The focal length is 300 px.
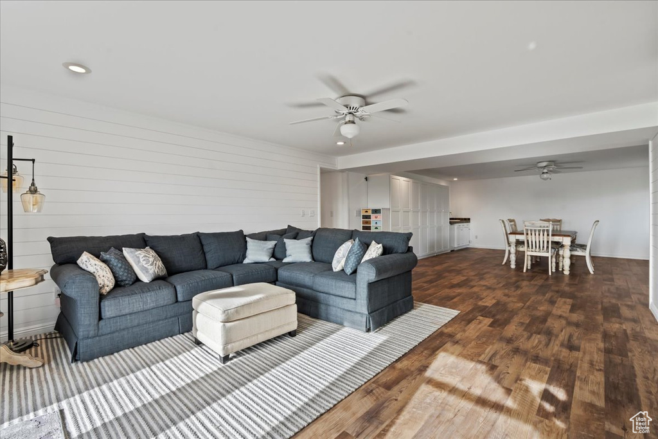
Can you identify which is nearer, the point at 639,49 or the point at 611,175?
the point at 639,49

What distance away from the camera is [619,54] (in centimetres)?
222

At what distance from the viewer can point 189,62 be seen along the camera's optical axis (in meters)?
2.35

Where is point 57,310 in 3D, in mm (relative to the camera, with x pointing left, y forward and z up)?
(2733, 3066, -912)

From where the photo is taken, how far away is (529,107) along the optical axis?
10.8ft

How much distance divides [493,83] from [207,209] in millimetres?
3670

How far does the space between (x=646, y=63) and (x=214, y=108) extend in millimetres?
3860

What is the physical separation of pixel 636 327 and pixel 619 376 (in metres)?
1.34

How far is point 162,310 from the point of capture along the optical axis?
279cm

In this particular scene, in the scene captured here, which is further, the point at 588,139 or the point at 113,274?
the point at 588,139

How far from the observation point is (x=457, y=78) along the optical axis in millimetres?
2633

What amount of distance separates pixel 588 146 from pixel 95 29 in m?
5.37

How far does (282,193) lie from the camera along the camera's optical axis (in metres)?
5.20

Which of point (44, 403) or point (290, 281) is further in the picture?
point (290, 281)

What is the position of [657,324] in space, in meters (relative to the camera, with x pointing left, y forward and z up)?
(-3.29, 3.05, -1.05)

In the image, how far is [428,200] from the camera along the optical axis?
8.00 metres

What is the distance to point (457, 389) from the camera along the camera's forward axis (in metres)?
1.98

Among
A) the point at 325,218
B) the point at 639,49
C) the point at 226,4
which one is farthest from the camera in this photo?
the point at 325,218

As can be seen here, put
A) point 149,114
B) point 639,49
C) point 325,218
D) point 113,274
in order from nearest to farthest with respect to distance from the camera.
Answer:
point 639,49
point 113,274
point 149,114
point 325,218

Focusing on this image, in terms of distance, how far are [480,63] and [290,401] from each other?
2.76 m

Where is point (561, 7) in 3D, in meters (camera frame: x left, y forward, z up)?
(-1.31, 1.72, 1.20)

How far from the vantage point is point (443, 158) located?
4.97m

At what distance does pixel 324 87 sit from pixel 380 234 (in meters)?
1.79
